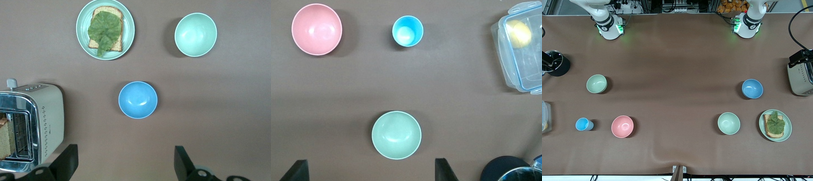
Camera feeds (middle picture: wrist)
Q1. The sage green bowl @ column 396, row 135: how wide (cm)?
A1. Around 13.8 centimetres across.

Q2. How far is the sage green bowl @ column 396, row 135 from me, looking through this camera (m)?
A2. Approximately 0.627 metres.

